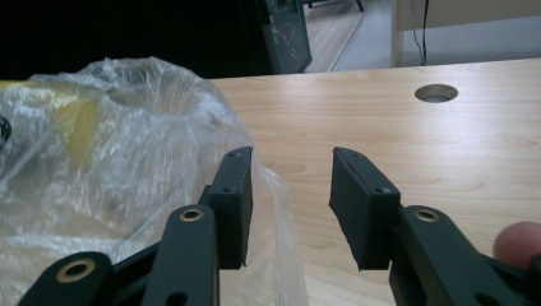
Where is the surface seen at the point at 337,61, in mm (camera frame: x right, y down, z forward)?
(493, -663, 2015)

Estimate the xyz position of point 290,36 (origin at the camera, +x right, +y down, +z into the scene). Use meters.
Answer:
(0.126, -0.720, 1.710)

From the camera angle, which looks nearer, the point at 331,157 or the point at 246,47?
the point at 331,157

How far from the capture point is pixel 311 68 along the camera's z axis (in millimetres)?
2051

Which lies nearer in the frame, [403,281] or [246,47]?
[403,281]

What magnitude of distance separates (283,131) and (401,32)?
1424 millimetres

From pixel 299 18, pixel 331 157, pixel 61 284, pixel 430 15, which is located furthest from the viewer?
pixel 299 18

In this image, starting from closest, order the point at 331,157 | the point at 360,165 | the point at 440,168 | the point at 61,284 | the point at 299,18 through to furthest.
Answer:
the point at 61,284 < the point at 360,165 < the point at 440,168 < the point at 331,157 < the point at 299,18

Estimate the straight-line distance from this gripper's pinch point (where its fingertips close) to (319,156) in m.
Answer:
0.22

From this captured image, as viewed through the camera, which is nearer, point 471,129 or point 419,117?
point 471,129

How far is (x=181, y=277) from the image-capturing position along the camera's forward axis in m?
0.05

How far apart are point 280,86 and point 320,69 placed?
62.82 inches

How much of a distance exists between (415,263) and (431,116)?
32.4 cm

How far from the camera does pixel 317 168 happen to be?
0.31 meters

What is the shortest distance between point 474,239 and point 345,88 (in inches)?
11.22

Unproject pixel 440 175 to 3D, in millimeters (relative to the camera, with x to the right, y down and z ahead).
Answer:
(163, 22, 262)

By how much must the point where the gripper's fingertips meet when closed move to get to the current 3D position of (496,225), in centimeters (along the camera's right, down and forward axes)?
(16.7, 4.9, 10.1)

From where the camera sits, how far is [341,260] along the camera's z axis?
224 mm

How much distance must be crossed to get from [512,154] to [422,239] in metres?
0.28

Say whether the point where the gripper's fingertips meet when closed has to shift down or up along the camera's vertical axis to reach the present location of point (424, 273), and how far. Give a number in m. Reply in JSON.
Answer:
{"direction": "down", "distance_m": 0.018}

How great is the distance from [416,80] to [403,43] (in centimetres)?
138.4

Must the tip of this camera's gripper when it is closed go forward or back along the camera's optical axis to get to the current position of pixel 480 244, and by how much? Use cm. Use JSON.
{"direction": "forward", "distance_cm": 9.3}

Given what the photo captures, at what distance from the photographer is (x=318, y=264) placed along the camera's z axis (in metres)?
0.23

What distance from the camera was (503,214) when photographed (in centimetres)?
21.8

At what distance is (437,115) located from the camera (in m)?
0.33

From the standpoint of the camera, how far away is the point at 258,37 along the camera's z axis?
138.2 centimetres

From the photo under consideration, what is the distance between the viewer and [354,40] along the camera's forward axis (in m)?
2.26
